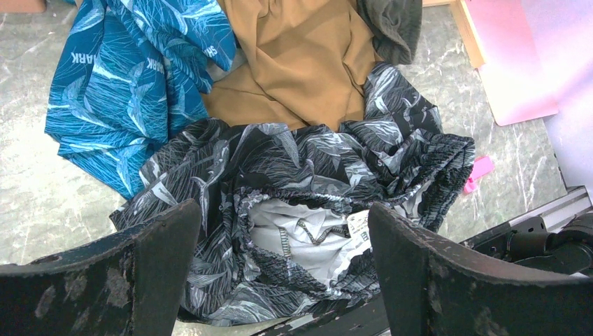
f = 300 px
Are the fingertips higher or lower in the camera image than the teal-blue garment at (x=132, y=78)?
Lower.
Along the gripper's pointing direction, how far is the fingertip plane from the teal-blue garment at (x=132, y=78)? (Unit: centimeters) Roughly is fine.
15 centimeters.
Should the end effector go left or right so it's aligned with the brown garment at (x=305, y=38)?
Right.
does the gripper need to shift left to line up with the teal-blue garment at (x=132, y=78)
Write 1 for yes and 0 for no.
1
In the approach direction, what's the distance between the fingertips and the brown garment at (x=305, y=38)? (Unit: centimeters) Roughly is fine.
27 centimeters.
